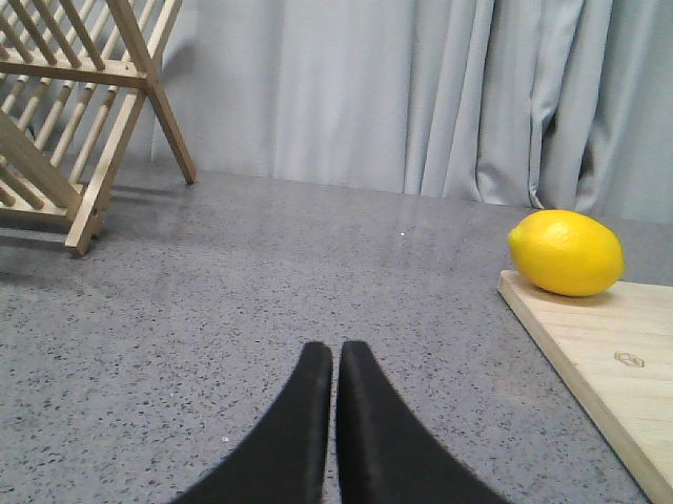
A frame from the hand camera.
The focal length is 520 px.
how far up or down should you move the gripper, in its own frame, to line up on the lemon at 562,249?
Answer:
74 mm down
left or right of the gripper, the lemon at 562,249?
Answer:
right
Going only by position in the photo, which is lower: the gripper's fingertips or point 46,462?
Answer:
point 46,462
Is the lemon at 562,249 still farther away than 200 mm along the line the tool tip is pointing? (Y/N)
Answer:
Y
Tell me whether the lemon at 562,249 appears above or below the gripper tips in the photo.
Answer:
above
